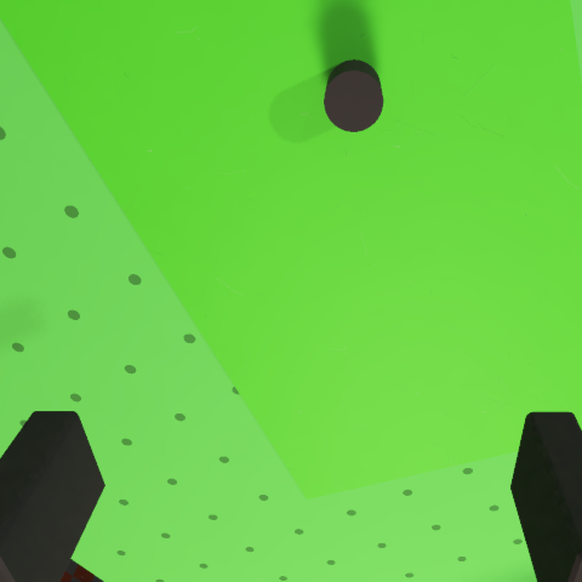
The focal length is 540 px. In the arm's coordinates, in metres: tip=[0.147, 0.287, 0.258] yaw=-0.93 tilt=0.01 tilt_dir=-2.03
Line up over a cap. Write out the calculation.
Cap: at (353, 96)
Where the gripper would land: (336, 135)
Offset right in the image ≈ 0.008 m
Offset up in the image ≈ 0.024 m
Image right, in the arm's axes = (cos(yaw), sin(yaw)) = (cos(-0.93), sin(-0.93)) = (0.598, -0.802)
Image up, in the arm's axes = (-sin(yaw), cos(yaw)) = (0.802, 0.598)
Move = offset right * image right + offset up * image up = 0.008 * (0.598, -0.802) + 0.024 * (0.802, 0.598) = (0.024, 0.008) m
New position = tip + move = (0.147, 0.287) + (0.024, 0.008) = (0.171, 0.295) m
Length of the move = sqrt(0.024^2 + 0.008^2) = 0.025 m
Lined up to begin with (within 0.02 m)? 0.025 >= 0.02, so no
